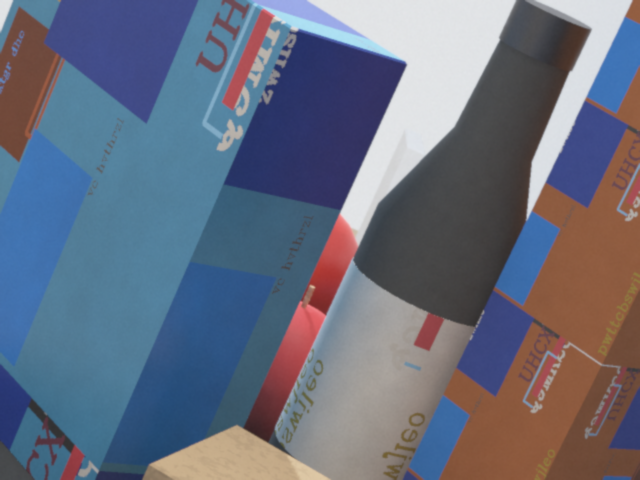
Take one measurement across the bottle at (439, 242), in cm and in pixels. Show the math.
Physical span ≈ 5.3 cm
Edges: (374, 211), (501, 272)
Span in pixels = √((501 - 374)² + (272 - 211)²) = 141 px
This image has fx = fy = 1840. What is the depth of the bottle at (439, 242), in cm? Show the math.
Depth = focal length · physical span / span in pixels = 1840 · 5.3 / 141 = 69.2 cm
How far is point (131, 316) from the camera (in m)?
0.650
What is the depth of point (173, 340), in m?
0.644
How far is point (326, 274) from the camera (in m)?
0.939
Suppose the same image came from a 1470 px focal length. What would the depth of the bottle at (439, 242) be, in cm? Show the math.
Depth = focal length · physical span / span in pixels = 1470 · 5.3 / 141 = 55.3 cm
